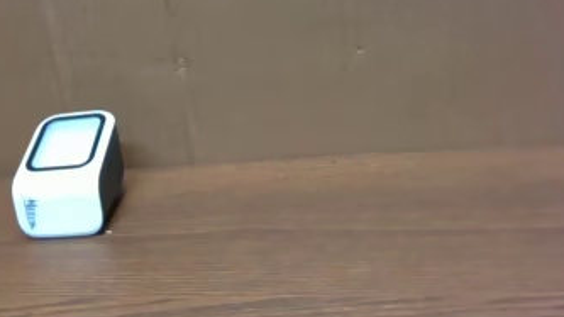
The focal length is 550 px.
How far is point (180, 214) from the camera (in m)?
0.545
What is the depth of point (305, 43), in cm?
56.8
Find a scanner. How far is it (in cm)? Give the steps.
Pixel: (66, 173)
Endpoints: (16, 174), (122, 174)
Span in the image = 122 − 16 = 106 px
Physical span ≈ 10.6 cm
Depth = focal length × physical span ÷ span in the image = 550 × 10.6 ÷ 106 = 55.0 cm
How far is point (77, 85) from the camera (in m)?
0.642
